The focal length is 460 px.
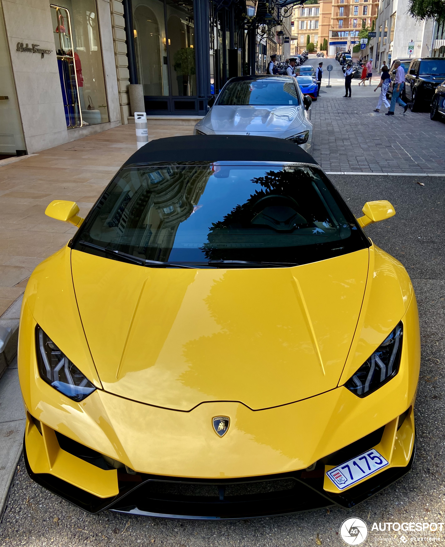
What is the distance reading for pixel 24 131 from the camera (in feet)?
33.4

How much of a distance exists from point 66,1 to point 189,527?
13.7m

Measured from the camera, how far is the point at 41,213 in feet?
20.7

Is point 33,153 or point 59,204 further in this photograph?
point 33,153

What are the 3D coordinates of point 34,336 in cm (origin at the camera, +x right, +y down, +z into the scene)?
(-86, 29, 213)

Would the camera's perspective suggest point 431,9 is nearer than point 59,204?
No

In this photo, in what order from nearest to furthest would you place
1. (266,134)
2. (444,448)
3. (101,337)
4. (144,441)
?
(144,441)
(101,337)
(444,448)
(266,134)

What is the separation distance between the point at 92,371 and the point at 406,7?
6206cm

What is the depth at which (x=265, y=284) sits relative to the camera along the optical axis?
227 cm

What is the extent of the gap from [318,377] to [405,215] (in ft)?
16.4

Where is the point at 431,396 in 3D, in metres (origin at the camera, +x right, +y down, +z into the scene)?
(1.27, 0.74, 2.81)

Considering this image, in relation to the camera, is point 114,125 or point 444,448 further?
point 114,125

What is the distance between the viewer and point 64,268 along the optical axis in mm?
2551

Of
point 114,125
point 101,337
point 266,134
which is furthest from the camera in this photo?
point 114,125

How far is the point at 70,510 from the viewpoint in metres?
2.09

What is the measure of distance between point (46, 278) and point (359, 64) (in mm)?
58534

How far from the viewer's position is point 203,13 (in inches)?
614

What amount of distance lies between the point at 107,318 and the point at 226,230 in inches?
35.4

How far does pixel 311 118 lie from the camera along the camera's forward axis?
655 inches

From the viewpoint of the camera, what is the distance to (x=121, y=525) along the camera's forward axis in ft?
6.59

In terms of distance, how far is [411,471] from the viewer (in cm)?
228

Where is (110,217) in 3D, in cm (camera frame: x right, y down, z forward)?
(-68, -34, 283)

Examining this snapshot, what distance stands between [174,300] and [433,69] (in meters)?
20.9
